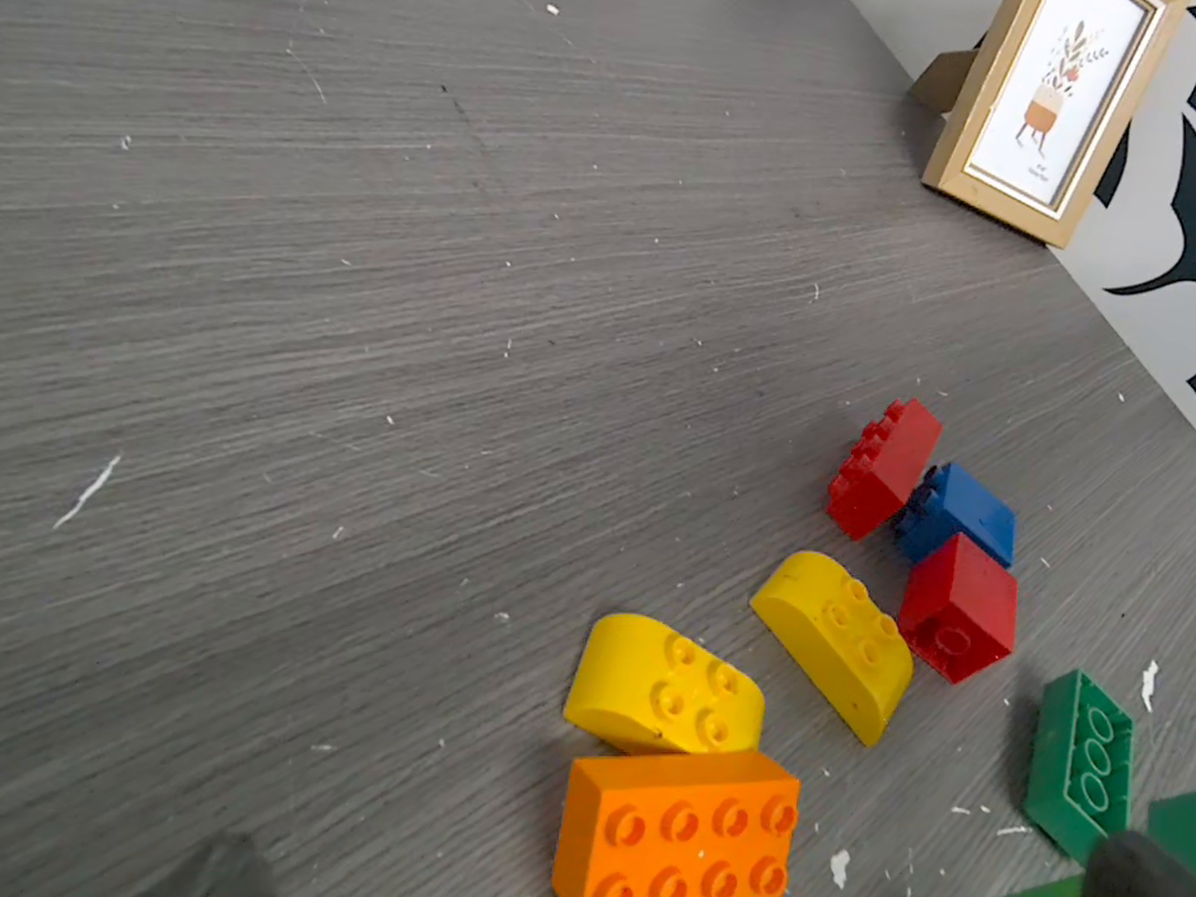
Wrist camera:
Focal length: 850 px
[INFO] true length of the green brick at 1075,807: 7.0 cm.
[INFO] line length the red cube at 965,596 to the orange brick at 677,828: 16.3 cm.
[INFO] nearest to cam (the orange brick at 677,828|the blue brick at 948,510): The orange brick.
